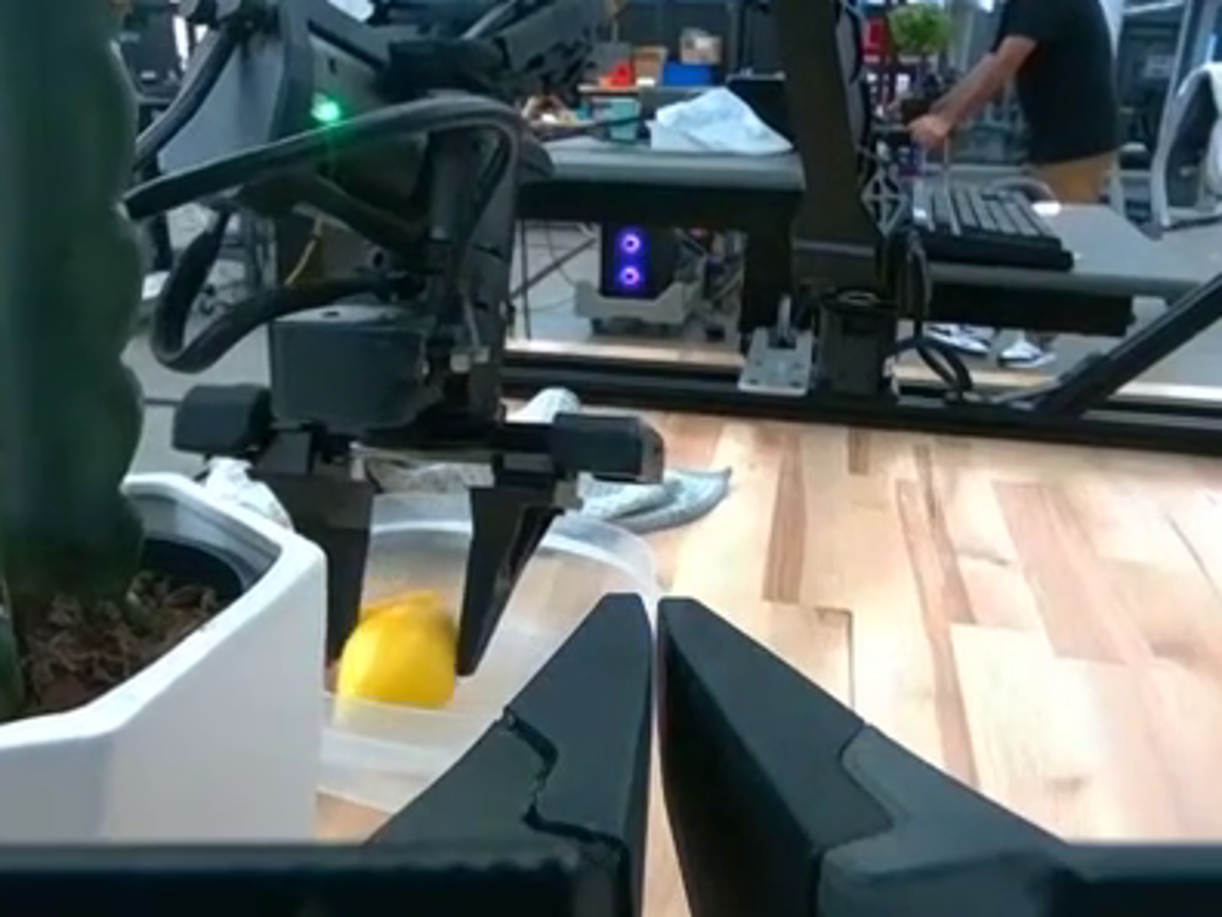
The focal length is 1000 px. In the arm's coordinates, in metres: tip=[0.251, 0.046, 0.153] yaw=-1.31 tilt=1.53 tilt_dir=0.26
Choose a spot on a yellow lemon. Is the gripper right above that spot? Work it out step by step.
Yellow lemon: pixel (399, 659)
Spot straight below the gripper: below the image
Error right in the image ≈ -0.068 m
Error up in the image ≈ 0.206 m
Image right, in the arm's axes = (cos(yaw), sin(yaw)) = (cos(-1.31), sin(-1.31)) = (0.258, -0.966)
Image up, in the arm's axes = (-sin(yaw), cos(yaw)) = (0.966, 0.258)
Move = error right * image right + error up * image up = -0.068 * (0.258, -0.966) + 0.206 * (0.966, 0.258) = (0.181, 0.119) m
Goal = tip + move = (0.251, 0.046) + (0.181, 0.119) = (0.432, 0.165) m
Length of the move = sqrt(0.181^2 + 0.119^2) = 0.217 m
Lined up (within 0.02 m)? 0.217 >= 0.02, so no
